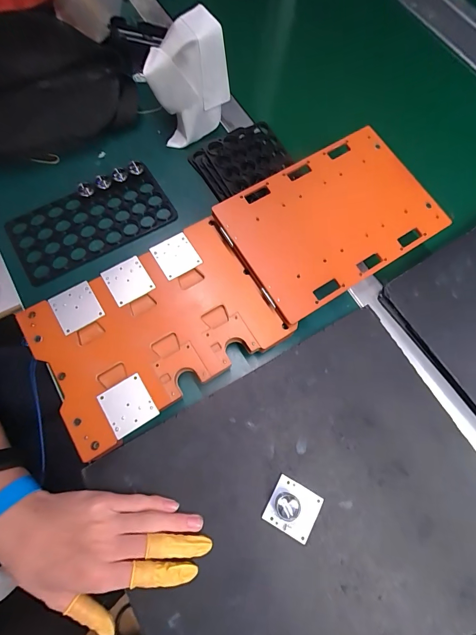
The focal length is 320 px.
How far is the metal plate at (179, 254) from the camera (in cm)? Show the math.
Edge pixels: (165, 240), (186, 273)
True size ≈ 4.4 cm
Size in the image = √((186 - 165)² + (273 - 240)²) = 39 px
Distance from the camera = focal length · true size / size in the image = 320 · 4.4 / 39 = 36.1 cm
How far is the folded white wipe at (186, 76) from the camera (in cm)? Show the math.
Edge pixels: (188, 10), (188, 146)
True size ≈ 17.6 cm
Size in the image = 146 - 10 = 136 px
Distance from the camera = focal length · true size / size in the image = 320 · 17.6 / 136 = 41.4 cm
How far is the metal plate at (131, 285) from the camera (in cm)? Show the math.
Edge pixels: (109, 291), (146, 270)
True size ≈ 4.6 cm
Size in the image = √((146 - 109)² + (291 - 270)²) = 43 px
Distance from the camera = focal length · true size / size in the image = 320 · 4.6 / 43 = 34.2 cm
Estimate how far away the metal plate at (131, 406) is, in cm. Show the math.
Edge pixels: (106, 419), (149, 394)
True size ≈ 4.8 cm
Size in the image = √((149 - 106)² + (419 - 394)²) = 50 px
Distance from the camera = focal length · true size / size in the image = 320 · 4.8 / 50 = 30.7 cm
